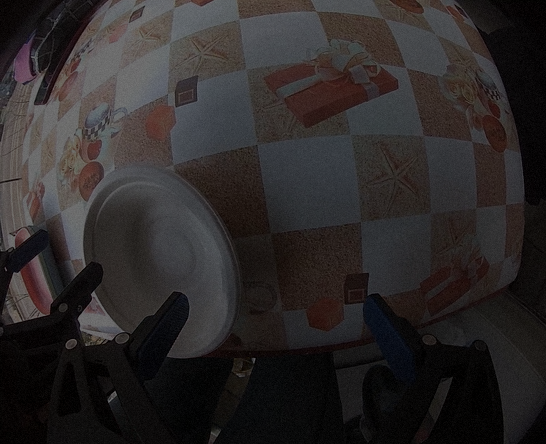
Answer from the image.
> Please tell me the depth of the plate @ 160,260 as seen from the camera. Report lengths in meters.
0.168 metres.
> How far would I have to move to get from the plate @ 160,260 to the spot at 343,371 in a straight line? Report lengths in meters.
1.016 metres.
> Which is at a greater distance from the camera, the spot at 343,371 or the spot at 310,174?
The spot at 343,371.
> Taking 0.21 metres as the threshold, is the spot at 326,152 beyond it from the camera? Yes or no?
No.
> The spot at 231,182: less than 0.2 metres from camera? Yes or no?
Yes.
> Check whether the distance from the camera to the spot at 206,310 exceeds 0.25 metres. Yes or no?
No.
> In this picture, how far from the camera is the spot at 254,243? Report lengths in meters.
0.166 metres.
